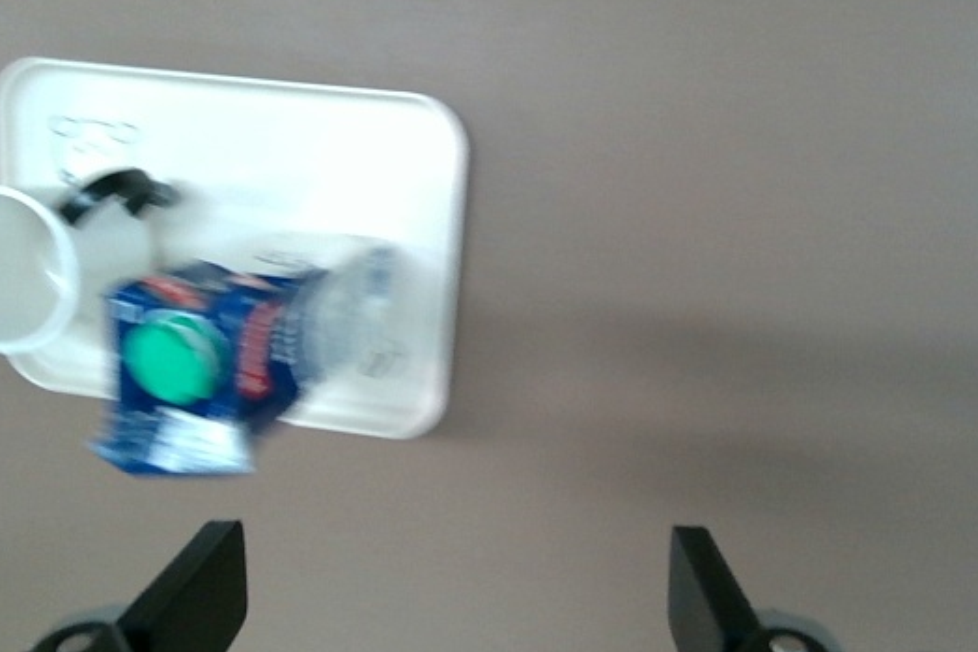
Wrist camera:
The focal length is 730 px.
Q: I need the width of the round green cap at pixel (168, 354). Answer in inches.
A: 1.4 in
Q: How far away does the cup at pixel (12, 264) sit from the point where this was shot? Answer in inches.
A: 17.5 in
Q: Please tell me the depth of the round green cap at pixel (168, 354) as seen from the camera. Answer in inches.
A: 10.7 in
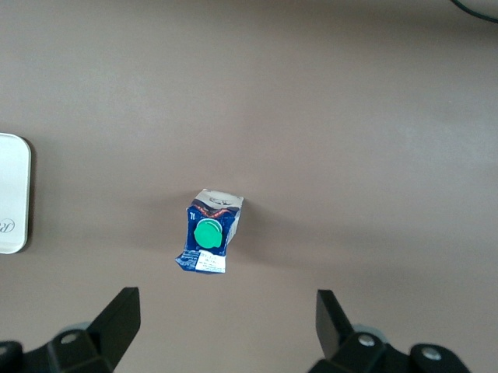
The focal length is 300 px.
Q: How far away does the round green cap at pixel (208, 235) sit from the point where this was shot? Answer in inches.
A: 13.4 in
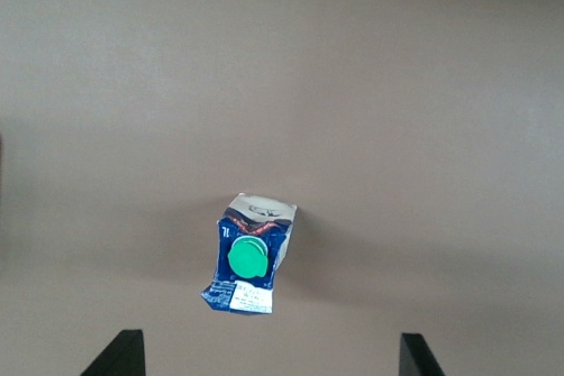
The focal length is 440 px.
Q: How far away does the round green cap at pixel (248, 254) sit from the point where this was shot? Answer in inches.
A: 13.6 in
